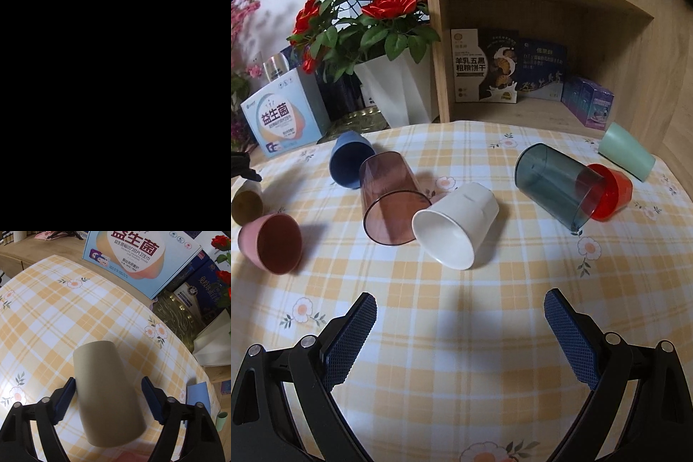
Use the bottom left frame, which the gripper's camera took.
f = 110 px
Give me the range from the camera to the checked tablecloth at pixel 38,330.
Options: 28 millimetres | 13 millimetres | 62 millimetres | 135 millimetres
135 millimetres
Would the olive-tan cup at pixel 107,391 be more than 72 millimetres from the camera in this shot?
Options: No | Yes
Yes
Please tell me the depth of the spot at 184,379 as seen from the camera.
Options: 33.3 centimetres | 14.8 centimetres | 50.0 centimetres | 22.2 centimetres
22.2 centimetres
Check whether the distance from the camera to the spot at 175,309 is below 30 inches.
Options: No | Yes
Yes
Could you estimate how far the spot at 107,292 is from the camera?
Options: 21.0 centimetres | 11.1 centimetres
21.0 centimetres
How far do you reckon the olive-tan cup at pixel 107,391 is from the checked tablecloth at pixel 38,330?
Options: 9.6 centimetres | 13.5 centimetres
13.5 centimetres
